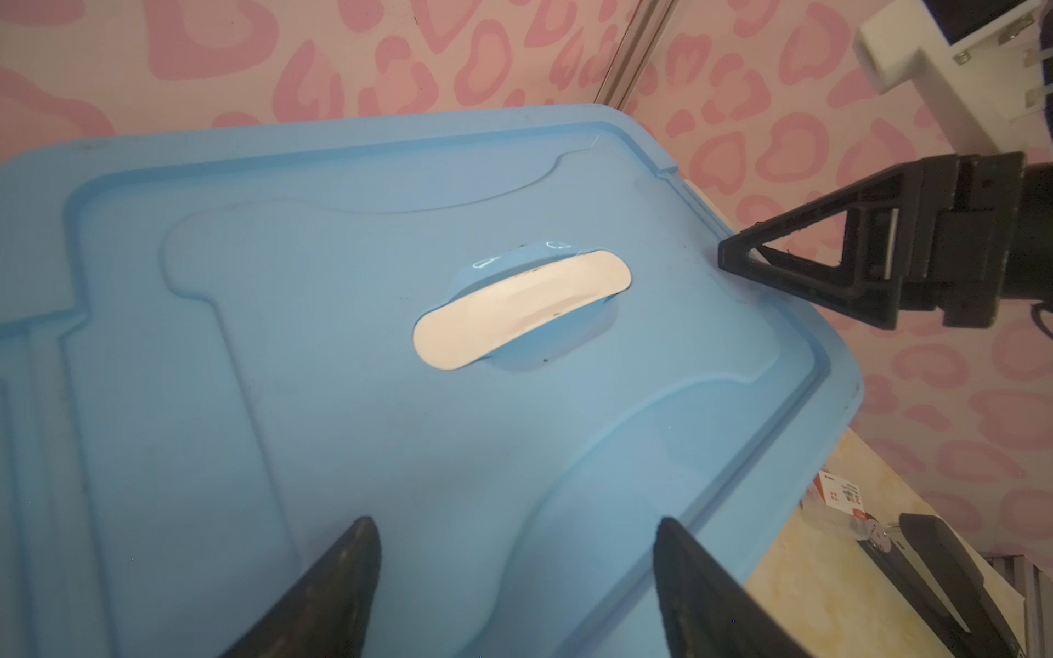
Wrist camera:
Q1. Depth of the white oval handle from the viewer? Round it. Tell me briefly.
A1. 15 cm from the camera.

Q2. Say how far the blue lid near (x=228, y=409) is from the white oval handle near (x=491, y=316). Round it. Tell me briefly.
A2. Close to 9 cm.

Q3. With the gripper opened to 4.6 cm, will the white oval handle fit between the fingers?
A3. yes

